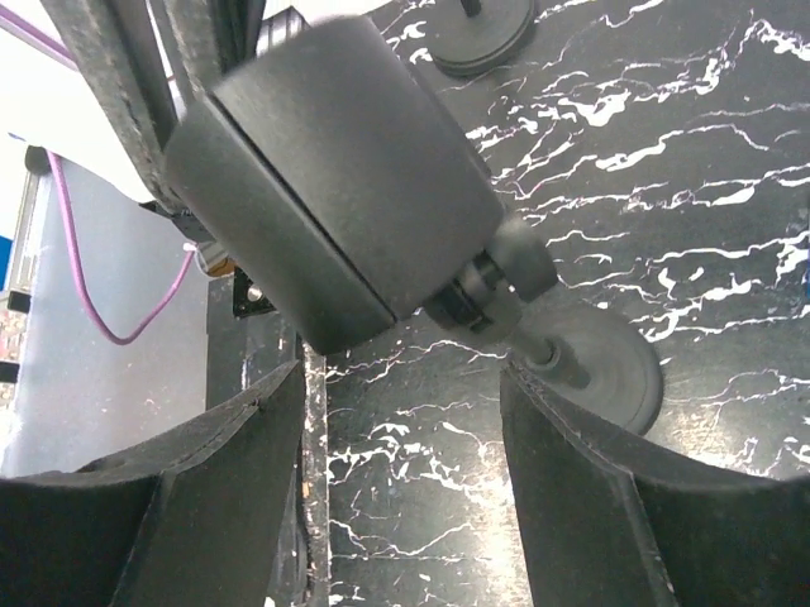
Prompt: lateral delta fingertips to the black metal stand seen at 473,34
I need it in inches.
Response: 2.7 inches to the right.

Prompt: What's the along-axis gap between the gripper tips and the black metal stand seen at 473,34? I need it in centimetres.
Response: Approximately 43.6 centimetres.

